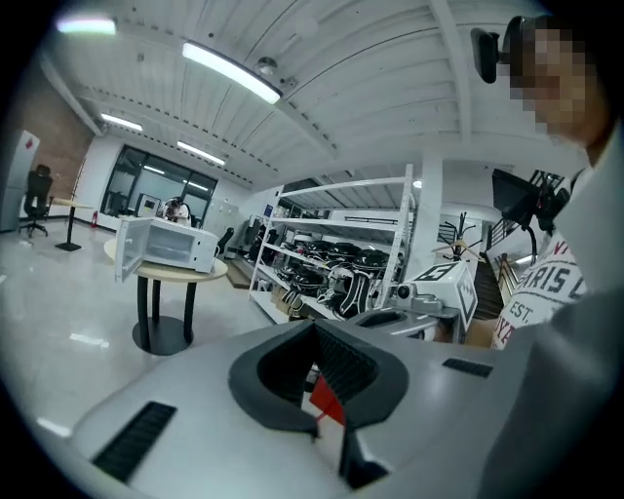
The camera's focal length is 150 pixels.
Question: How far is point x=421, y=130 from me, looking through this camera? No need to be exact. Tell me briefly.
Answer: 1.4 meters, roughly.

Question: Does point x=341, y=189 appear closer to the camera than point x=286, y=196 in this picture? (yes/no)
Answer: Yes.

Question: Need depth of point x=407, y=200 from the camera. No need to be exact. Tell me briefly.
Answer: Roughly 1.0 meters from the viewpoint.

